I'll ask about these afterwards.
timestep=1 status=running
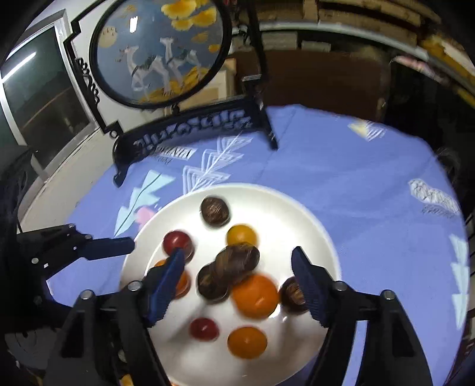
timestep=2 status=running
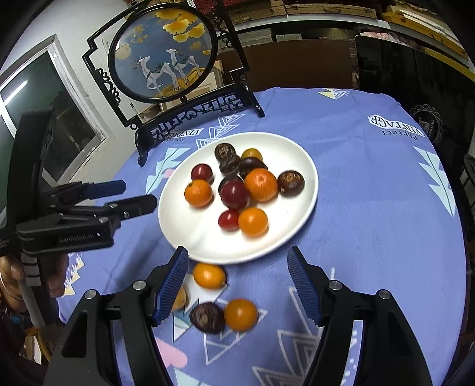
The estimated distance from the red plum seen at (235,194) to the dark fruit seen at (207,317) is 0.152 metres.
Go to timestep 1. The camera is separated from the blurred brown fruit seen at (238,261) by 0.153 metres.
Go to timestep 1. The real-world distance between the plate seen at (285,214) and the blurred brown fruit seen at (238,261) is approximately 0.097 metres.
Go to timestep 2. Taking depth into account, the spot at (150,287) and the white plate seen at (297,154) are 0.275 metres apart.
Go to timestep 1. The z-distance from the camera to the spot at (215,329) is 0.143 metres.
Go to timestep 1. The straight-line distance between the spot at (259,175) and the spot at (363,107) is 0.856 metres.
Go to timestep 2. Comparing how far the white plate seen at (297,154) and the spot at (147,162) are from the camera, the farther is the spot at (147,162).
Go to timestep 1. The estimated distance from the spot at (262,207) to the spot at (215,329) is 0.157 metres.
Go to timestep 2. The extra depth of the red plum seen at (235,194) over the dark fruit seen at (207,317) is 0.049 metres.
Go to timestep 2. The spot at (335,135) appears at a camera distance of 0.312 metres.
